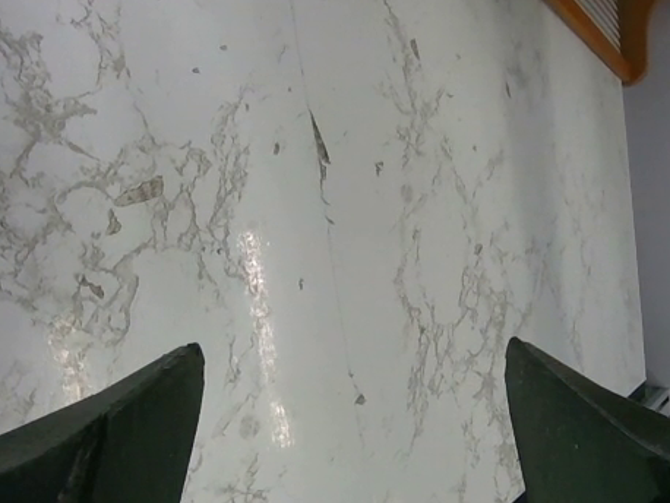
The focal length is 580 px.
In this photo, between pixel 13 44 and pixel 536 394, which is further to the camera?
pixel 13 44

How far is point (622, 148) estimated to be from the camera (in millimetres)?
690

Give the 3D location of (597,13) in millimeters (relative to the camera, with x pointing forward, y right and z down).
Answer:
(638, 293, -265)

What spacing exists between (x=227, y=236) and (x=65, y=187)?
8.3cm

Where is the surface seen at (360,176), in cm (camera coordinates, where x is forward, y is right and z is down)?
(37.6, 1.7, -4.9)

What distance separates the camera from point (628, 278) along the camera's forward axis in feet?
2.262

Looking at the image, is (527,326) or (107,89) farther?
(527,326)

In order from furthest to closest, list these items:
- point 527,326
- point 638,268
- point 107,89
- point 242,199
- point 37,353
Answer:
point 638,268 > point 527,326 > point 242,199 > point 107,89 > point 37,353

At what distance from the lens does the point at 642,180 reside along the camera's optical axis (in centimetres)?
74.0

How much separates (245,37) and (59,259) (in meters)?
0.156

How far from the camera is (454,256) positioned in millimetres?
443

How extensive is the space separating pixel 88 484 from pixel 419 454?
13.83 inches

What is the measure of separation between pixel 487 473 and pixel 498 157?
0.879 feet

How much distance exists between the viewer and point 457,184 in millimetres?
448

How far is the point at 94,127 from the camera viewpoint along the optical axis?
0.863 ft

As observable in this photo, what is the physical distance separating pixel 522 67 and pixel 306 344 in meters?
0.348

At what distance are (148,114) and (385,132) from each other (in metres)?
0.169

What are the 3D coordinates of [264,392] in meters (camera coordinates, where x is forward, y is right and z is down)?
(0.316, -0.039, 0.079)

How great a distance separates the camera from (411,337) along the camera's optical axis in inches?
15.89

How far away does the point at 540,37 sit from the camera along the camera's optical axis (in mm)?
554

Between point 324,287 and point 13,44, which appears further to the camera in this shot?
point 324,287

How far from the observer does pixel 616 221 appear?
2.193 feet

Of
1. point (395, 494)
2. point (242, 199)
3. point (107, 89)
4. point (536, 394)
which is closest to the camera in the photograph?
point (536, 394)
